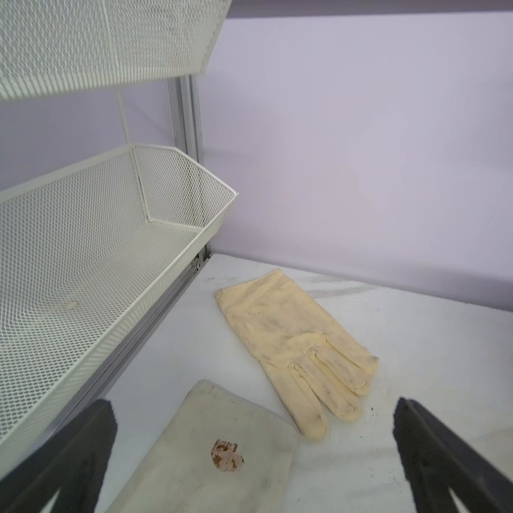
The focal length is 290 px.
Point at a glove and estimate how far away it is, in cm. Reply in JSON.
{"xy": [317, 364], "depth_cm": 36.7}
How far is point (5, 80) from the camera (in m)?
0.142
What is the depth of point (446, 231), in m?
0.451
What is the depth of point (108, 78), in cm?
19.2
